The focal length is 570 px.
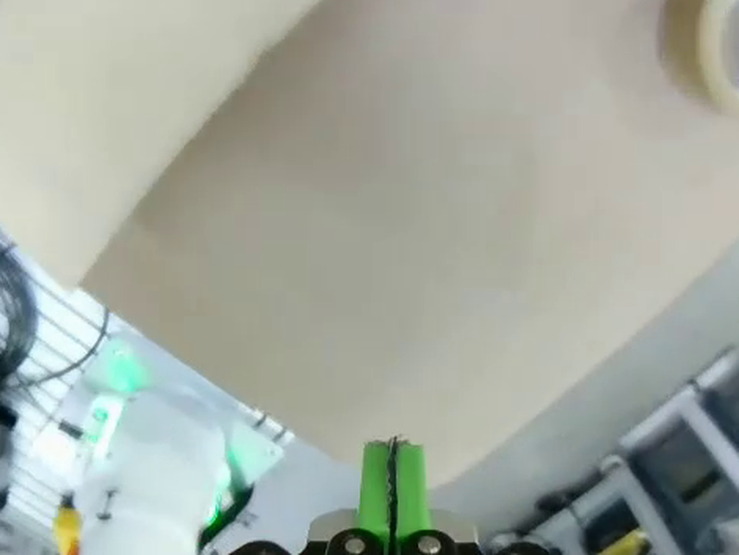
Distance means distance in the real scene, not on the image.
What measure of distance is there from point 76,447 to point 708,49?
2.372 feet

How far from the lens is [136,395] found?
57.2 centimetres

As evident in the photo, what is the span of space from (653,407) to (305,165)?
1685 millimetres

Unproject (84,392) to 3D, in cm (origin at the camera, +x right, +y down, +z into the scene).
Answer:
(-31.9, 12.3, 57.4)

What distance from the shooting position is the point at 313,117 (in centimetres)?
34.9

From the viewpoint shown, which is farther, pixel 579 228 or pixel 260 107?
pixel 579 228

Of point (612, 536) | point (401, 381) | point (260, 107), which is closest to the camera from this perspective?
point (260, 107)

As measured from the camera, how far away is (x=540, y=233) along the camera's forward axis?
15.78 inches

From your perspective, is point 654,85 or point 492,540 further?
point 492,540

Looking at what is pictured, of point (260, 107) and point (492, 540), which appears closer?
point (260, 107)

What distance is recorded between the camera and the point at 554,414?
161.7 cm

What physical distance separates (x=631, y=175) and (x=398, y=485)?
34.8cm

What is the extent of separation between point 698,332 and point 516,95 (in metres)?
1.528

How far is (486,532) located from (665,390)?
783 millimetres

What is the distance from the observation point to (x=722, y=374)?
64.33 inches

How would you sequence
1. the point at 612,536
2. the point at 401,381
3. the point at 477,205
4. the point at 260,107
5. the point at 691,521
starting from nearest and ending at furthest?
1. the point at 260,107
2. the point at 477,205
3. the point at 401,381
4. the point at 691,521
5. the point at 612,536

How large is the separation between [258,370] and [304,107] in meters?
0.199

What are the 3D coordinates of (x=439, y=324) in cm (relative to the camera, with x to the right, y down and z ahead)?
(5.2, 3.5, 42.5)

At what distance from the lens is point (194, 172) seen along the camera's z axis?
1.163 ft

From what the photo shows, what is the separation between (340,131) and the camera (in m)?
0.355

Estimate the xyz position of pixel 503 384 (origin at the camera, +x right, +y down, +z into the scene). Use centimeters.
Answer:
(11.1, 8.7, 45.7)

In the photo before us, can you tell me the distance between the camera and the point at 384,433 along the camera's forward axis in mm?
466

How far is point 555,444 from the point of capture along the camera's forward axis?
5.490 feet
